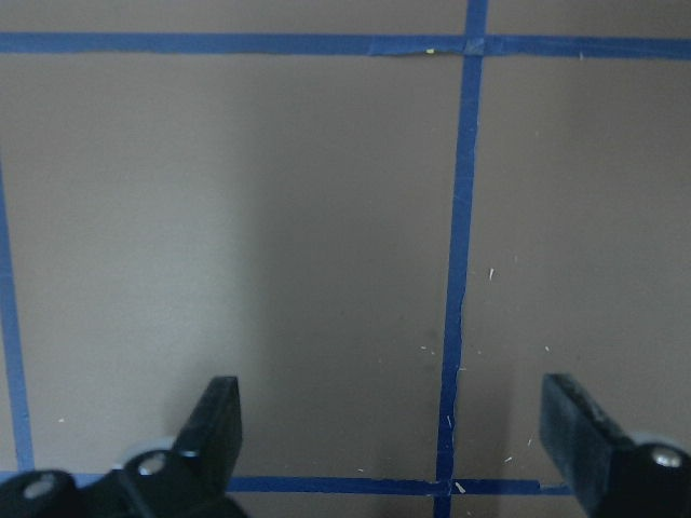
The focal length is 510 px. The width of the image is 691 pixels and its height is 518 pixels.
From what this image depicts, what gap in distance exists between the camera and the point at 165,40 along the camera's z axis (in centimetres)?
24.5

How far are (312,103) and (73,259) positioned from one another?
0.150 meters

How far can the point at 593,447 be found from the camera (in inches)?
4.32

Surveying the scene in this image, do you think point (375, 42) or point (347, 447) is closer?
point (375, 42)

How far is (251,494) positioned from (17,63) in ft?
0.851

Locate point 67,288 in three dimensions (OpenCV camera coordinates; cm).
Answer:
(-15.3, 1.6, 26.9)

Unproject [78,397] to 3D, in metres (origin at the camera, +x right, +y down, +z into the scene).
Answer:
(-0.153, 0.078, 0.280)

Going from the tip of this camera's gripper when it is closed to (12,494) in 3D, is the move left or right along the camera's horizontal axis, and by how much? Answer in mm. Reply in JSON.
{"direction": "left", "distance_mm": 73}

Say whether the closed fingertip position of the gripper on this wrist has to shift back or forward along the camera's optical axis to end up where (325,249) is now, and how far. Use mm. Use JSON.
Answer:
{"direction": "forward", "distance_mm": 104}

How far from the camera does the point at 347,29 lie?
244 mm

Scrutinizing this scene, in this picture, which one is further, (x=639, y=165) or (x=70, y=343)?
(x=70, y=343)

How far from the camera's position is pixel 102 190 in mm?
259

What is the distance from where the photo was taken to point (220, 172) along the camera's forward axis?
0.842 feet

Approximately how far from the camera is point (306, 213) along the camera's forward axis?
260mm

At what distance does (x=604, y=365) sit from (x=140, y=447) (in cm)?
26.0

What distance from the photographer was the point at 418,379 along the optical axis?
0.276 metres

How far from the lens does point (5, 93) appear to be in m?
0.251

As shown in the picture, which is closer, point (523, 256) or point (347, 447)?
point (523, 256)

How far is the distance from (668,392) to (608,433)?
208mm

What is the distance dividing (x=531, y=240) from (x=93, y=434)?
0.865 feet

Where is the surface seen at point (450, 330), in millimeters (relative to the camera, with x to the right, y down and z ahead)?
(52, 39, 271)

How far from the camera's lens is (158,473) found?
9.5cm

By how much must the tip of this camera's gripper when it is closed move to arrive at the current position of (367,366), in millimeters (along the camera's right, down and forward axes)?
(-4, 20, 116)

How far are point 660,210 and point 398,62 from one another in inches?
6.03

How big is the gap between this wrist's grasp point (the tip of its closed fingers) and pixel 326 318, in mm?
114
